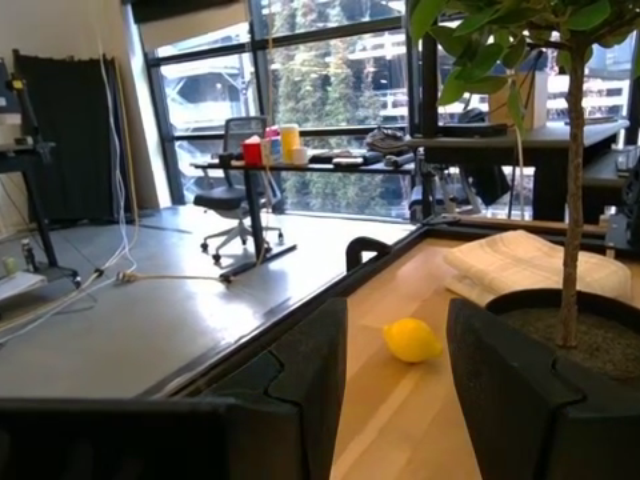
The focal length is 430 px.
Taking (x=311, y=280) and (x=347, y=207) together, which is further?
(x=347, y=207)

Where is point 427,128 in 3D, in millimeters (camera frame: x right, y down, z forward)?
(310, -321, 1222)

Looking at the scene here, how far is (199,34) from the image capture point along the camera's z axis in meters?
4.04

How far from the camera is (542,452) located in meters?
0.06

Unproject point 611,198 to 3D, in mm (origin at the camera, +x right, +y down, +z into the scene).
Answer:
(647, -94, 897)

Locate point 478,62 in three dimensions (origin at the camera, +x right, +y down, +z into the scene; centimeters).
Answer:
(10.0, -11.3, 26.5)

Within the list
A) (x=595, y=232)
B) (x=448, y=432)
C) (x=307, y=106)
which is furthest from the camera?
(x=307, y=106)

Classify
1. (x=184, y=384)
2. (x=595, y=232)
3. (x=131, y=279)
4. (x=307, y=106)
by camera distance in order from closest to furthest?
1. (x=184, y=384)
2. (x=595, y=232)
3. (x=131, y=279)
4. (x=307, y=106)

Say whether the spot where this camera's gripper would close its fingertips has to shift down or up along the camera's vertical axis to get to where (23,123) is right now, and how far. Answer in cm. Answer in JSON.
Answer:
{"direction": "up", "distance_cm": 69.4}

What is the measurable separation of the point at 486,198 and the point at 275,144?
1449 millimetres

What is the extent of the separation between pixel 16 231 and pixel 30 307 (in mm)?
1389

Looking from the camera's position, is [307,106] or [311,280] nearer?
[311,280]

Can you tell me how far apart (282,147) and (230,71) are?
1.85 metres

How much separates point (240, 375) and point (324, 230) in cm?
372.4

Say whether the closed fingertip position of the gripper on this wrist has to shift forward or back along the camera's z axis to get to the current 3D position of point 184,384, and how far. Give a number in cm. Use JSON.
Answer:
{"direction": "forward", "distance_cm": 30.8}

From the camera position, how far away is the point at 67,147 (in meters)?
4.15

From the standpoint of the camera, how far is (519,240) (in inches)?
23.87

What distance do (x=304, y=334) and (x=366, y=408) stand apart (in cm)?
31.9

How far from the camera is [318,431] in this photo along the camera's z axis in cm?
6.7

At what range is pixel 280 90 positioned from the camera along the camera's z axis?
3837 millimetres

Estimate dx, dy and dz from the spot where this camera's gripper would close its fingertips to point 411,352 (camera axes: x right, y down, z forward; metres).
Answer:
(0.069, 0.090, 0.306)

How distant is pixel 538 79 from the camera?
124.1 centimetres

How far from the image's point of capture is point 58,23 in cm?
405.6

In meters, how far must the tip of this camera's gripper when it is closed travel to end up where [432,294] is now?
0.49

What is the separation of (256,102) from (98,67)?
1526 mm

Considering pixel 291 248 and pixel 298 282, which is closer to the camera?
pixel 298 282

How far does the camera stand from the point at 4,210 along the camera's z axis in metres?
3.79
